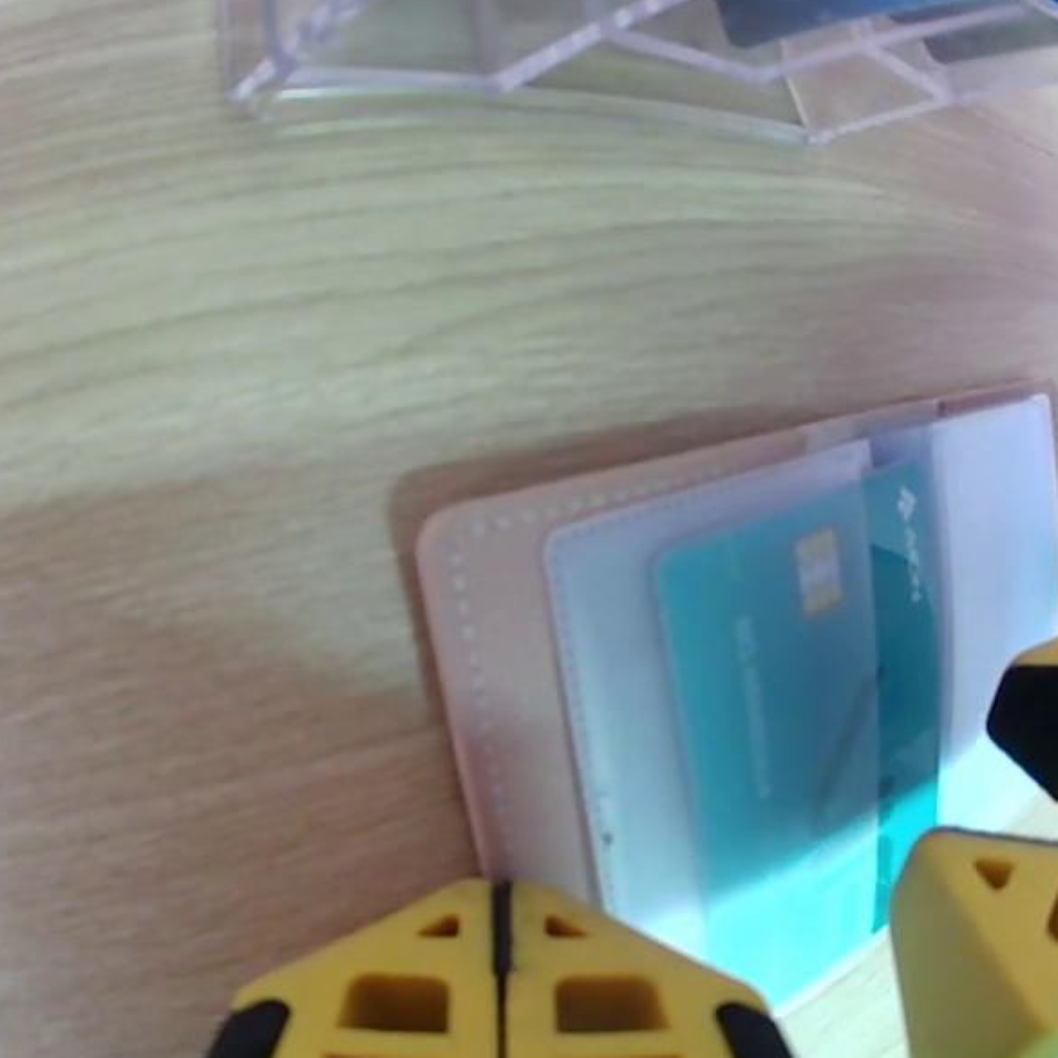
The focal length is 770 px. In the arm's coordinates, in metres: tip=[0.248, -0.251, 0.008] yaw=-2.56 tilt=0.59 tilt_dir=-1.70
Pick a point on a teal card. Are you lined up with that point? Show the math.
Teal card: pixel (798, 615)
Spot straight below the gripper: (496, 899)
Offset right in the picture ~ 0.043 m
Offset up in the picture ~ 0.036 m
Picture right, in the arm's axes = (cos(yaw), sin(yaw)) = (cos(-2.56), sin(-2.56)) = (-0.836, -0.549)
Picture up, in the arm's axes = (-sin(yaw), cos(yaw)) = (0.549, -0.836)
Move = offset right * picture right + offset up * picture up = 0.043 * (-0.836, -0.549) + 0.036 * (0.549, -0.836) = (-0.016, -0.054) m
New position = tip + move = (0.248, -0.251) + (-0.016, -0.054) = (0.232, -0.305) m
Length of the move = sqrt((-0.016)**2 + (-0.054)**2) = 0.056 m
Lined up (within 0.02 m)? 0.056 >= 0.02, so no
